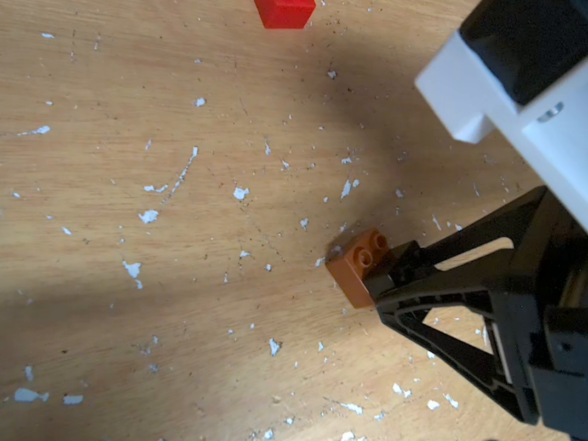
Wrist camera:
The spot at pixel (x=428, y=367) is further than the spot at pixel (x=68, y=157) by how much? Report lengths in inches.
2.5
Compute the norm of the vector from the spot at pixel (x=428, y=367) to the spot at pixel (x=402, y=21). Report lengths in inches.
10.4
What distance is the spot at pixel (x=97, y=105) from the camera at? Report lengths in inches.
7.2
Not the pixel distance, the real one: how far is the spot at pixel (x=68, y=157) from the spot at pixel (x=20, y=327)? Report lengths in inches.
2.8
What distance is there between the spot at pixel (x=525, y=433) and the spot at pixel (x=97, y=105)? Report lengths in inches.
13.2
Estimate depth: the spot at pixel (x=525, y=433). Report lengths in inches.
10.1
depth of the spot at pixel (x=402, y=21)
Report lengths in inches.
12.9
